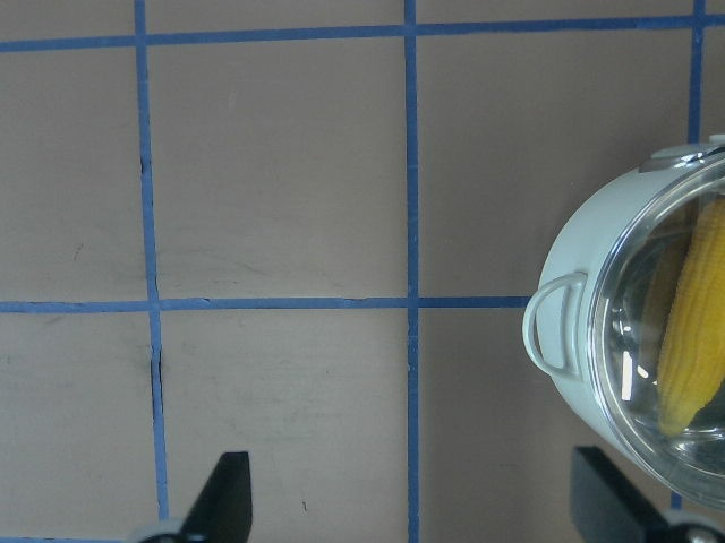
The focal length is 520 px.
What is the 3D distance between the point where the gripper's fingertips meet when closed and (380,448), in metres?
0.343

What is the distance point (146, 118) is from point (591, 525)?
46.9cm

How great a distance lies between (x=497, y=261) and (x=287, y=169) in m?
0.205

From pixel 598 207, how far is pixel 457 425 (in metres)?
0.229

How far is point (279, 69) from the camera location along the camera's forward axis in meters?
0.460

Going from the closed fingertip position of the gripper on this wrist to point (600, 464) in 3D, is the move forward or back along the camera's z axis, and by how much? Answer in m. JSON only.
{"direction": "back", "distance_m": 0.029}

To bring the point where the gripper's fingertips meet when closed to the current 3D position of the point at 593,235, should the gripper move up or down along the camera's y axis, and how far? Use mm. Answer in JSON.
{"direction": "up", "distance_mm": 82}

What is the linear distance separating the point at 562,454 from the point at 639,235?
24.3 cm

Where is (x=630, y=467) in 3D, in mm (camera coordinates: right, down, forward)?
(239, 180, 475)

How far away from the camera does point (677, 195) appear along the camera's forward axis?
12.79 inches

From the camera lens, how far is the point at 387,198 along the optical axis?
1.526 feet

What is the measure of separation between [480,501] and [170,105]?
0.459m

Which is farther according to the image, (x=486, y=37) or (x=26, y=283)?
(x=26, y=283)

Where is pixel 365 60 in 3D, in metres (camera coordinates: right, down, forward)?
(-0.002, -0.183, 0.455)

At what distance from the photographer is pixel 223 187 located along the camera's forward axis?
1.549 feet

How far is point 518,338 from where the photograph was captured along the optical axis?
47.0 centimetres

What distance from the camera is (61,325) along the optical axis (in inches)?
19.36

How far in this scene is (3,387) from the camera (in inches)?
19.70

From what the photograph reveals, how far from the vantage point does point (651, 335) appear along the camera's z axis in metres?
0.418

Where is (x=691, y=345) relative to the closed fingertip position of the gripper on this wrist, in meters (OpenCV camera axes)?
(0.224, -0.004, 0.219)

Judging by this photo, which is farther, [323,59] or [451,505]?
[451,505]

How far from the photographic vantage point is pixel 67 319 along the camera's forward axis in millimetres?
491

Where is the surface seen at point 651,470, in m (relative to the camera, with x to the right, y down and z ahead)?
(0.188, 0.132, 0.345)

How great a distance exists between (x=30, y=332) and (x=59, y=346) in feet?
0.103
